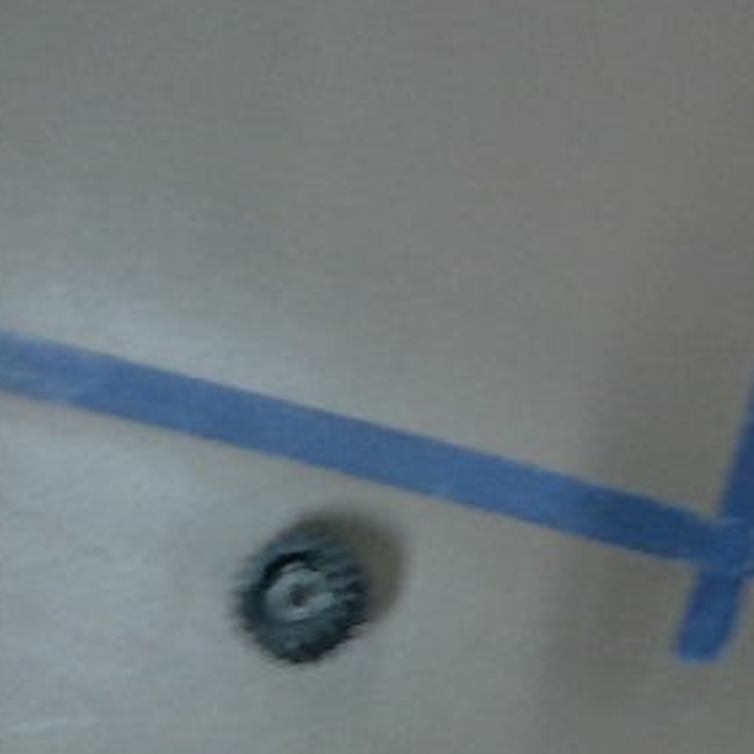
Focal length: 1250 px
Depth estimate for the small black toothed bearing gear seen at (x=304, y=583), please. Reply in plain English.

In this image, the depth of the small black toothed bearing gear seen at (x=304, y=583) is roughly 221 mm.

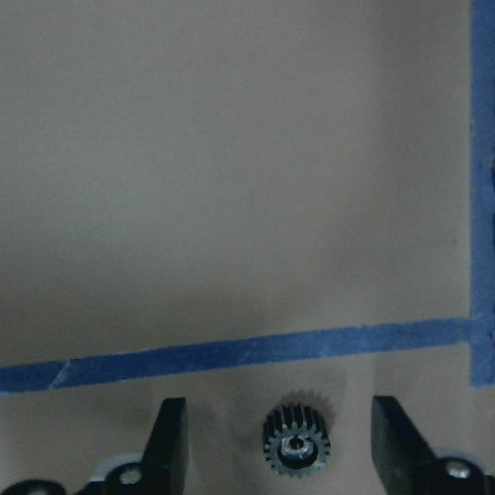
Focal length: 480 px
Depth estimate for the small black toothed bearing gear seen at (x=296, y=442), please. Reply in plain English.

In this image, the depth of the small black toothed bearing gear seen at (x=296, y=442) is roughly 161 mm.

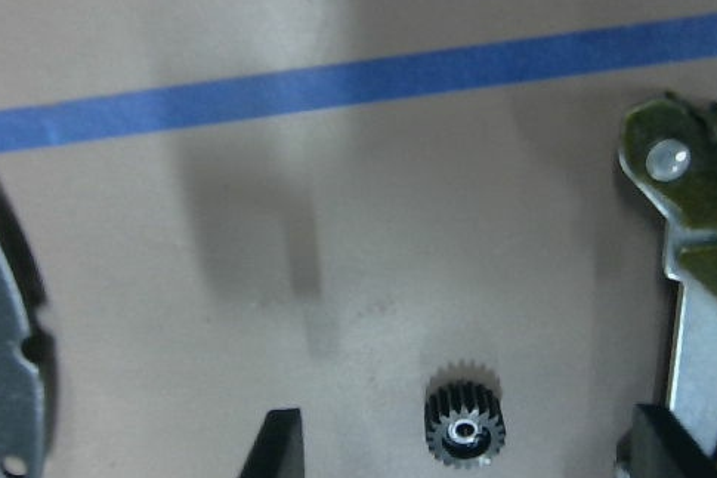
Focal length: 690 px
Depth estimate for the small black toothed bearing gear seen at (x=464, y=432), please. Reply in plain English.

In this image, the depth of the small black toothed bearing gear seen at (x=464, y=432) is roughly 185 mm.

